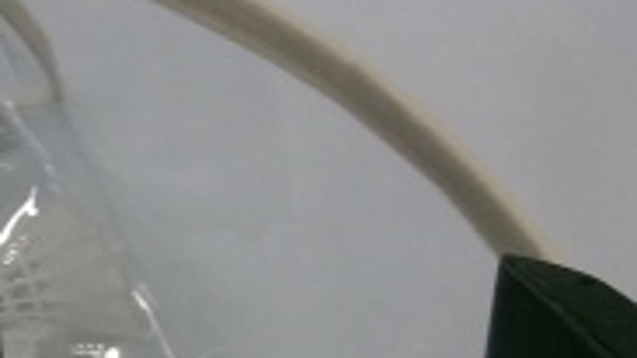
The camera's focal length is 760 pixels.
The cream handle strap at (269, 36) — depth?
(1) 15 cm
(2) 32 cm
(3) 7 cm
1
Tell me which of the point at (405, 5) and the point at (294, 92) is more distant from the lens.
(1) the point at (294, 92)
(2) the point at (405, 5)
2
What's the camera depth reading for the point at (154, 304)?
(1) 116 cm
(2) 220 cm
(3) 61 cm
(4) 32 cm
4
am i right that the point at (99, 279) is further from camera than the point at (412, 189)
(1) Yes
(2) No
2
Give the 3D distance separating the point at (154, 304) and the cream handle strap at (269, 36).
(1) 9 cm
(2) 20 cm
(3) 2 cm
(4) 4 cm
2
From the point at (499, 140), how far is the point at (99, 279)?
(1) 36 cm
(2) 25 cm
2
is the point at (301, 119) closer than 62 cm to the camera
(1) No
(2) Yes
2
